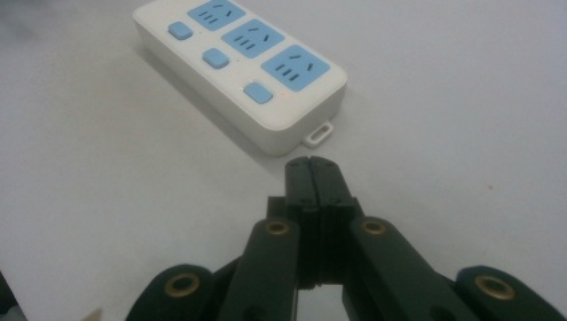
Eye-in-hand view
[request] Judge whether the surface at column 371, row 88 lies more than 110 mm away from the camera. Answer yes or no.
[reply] yes
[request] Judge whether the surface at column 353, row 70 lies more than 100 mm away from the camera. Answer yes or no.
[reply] yes
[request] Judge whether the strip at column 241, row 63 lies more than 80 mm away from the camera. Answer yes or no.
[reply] yes
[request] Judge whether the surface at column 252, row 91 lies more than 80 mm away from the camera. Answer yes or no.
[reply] yes
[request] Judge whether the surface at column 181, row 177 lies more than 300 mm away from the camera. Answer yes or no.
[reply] no
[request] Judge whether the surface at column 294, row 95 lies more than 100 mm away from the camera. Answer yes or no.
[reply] yes
